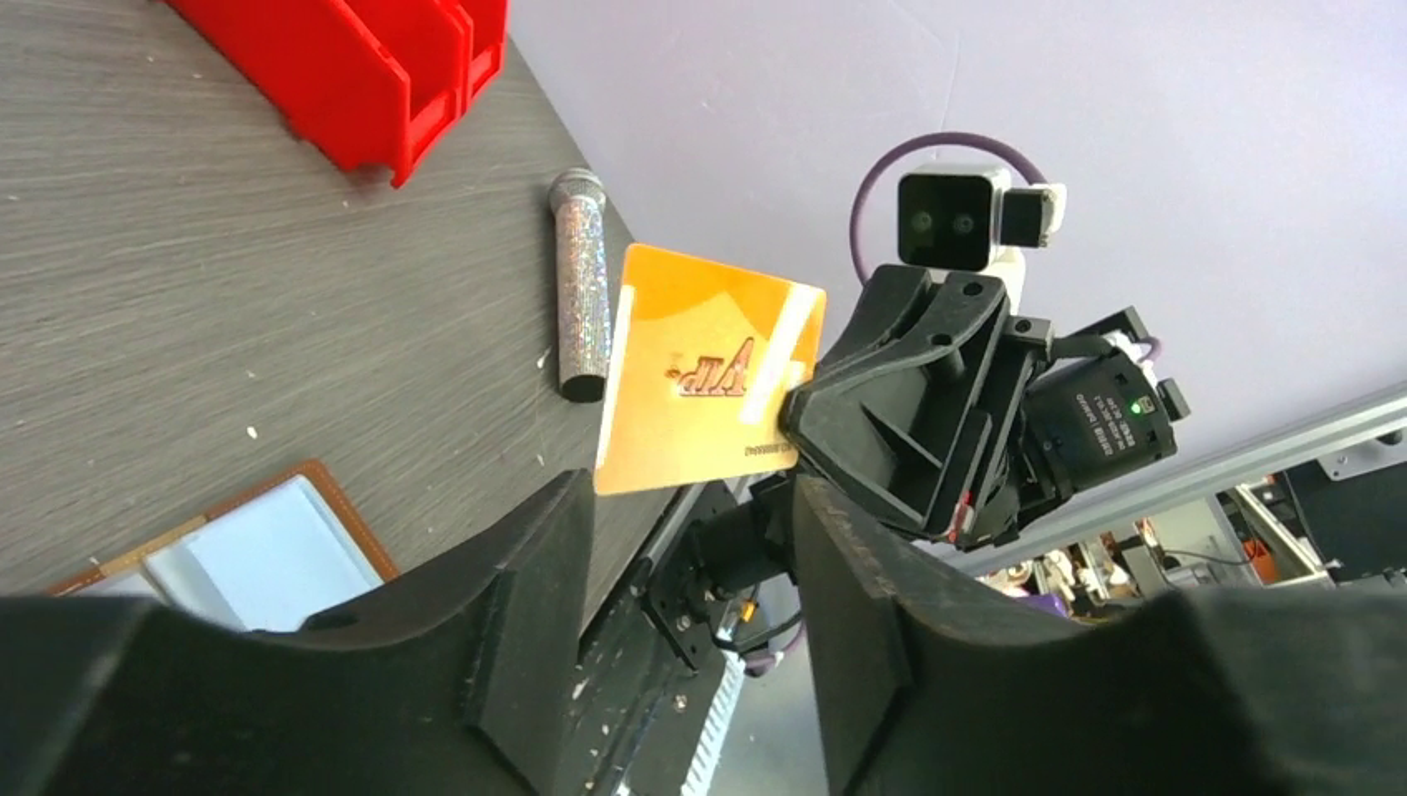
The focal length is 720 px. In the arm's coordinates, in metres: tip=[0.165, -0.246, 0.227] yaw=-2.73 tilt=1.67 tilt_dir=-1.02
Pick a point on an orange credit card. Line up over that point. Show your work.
Orange credit card: pixel (715, 344)
Going straight down, the gripper lands at: (158, 760)
Gap right in the picture ≈ -0.002 m
Gap up in the picture ≈ 0.041 m
Picture right, in the arm's axes = (cos(yaw), sin(yaw)) = (cos(-2.73), sin(-2.73)) = (-0.916, -0.400)
Picture up, in the arm's axes = (-sin(yaw), cos(yaw)) = (0.400, -0.916)
Move = gap right * picture right + gap up * picture up = -0.002 * (-0.916, -0.400) + 0.041 * (0.400, -0.916) = (0.018, -0.037) m
Goal = tip + move = (0.165, -0.246) + (0.018, -0.037) = (0.183, -0.283) m
Distance to move = sqrt(0.018^2 + (-0.037)^2) = 0.041 m
Already lined up (within 0.02 m)? 0.041 >= 0.02, so no
